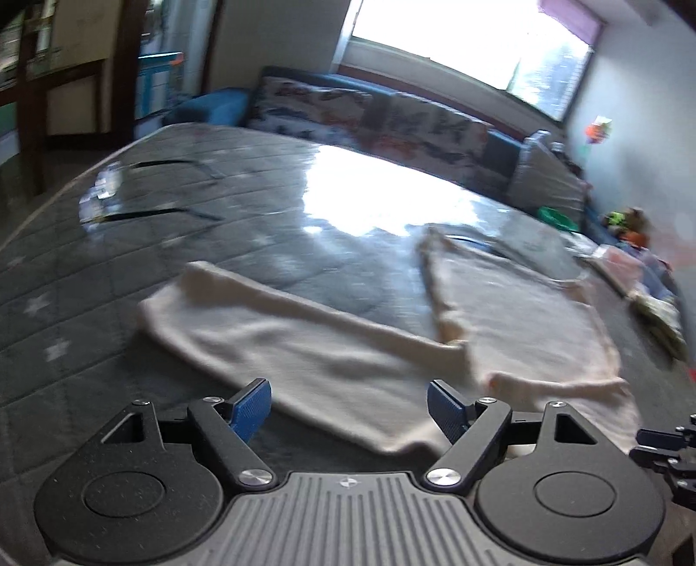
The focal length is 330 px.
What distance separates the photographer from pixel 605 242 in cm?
151.6

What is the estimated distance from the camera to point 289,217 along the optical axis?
1.139 ft

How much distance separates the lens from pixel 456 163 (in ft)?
5.432

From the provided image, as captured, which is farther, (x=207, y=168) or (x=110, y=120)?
(x=110, y=120)

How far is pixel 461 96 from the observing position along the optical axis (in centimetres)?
202.8

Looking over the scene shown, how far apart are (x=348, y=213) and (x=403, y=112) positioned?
1533 mm

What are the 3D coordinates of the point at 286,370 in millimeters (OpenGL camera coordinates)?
(-41, -42, -205)

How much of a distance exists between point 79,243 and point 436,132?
179.5 centimetres

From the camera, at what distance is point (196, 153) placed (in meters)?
0.424

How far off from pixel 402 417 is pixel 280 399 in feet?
0.263

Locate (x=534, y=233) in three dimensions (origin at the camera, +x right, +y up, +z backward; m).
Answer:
(0.373, 0.147, -0.565)

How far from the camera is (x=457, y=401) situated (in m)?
0.113

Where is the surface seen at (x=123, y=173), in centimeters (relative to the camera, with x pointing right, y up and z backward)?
(-30.9, 18.2, -33.4)

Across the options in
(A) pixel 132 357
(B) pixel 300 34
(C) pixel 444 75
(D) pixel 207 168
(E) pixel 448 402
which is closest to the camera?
(E) pixel 448 402

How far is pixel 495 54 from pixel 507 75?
0.216m

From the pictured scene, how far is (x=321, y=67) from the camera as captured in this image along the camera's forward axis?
5.044 feet

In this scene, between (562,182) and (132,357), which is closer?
(132,357)

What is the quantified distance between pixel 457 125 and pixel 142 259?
5.993ft

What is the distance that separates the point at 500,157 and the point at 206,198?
76.61 inches

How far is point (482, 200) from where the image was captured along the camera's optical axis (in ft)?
1.943

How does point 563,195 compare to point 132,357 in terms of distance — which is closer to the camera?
point 132,357

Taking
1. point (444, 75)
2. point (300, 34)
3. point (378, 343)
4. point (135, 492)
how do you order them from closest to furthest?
point (135, 492) < point (378, 343) < point (300, 34) < point (444, 75)

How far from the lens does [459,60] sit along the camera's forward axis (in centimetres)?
194.6
